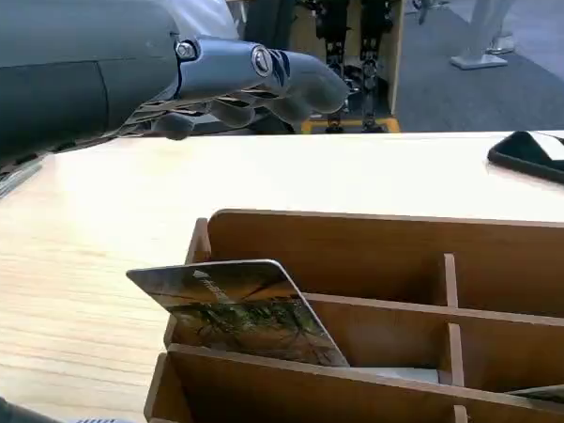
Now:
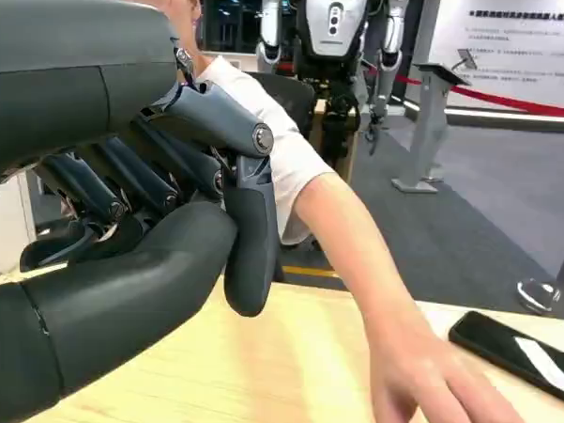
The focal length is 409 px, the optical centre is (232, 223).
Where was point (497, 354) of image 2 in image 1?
[546, 165]
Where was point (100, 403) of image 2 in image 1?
[99, 249]
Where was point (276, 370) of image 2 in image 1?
[282, 207]
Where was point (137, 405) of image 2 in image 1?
[136, 247]
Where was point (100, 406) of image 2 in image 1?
[100, 251]
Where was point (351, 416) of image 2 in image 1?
hidden
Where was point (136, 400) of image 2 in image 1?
[135, 243]
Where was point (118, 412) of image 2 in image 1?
[117, 253]
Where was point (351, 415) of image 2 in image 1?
hidden
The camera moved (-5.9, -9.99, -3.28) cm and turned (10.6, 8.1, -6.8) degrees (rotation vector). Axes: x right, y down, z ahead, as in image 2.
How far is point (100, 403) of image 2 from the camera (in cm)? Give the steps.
Same point in image 1: (99, 249)
Lens distortion: small
Without the rotation = (99, 249) rotated by (-10.6, -8.1, 6.8) degrees = (20, 309)
Shift in y = 309 - 403 = -94 px
Pixels from centre = 309 - 223 = 86 px
Depth = (focal length * move down - pixels from centre * move ahead) / shift = (409 * (-9.99) - 86 * (-3.28)) / (-94) = (-4085.91 - (-282.08)) / (-94) = -3803.83 / (-94) = 40.5 cm
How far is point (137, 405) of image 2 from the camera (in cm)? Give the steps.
Same point in image 1: (136, 247)
Lens distortion: small
Without the rotation = (136, 247) rotated by (-10.6, -8.1, 6.8) degrees = (62, 311)
Shift in y = 311 - 405 = -94 px
Pixels from centre = 311 - 223 = 88 px
Depth = (focal length * move down - pixels from centre * move ahead) / shift = (409 * (-9.99) - 88 * (-3.28)) / (-94) = (-4085.91 - (-288.64)) / (-94) = -3797.27 / (-94) = 40.4 cm
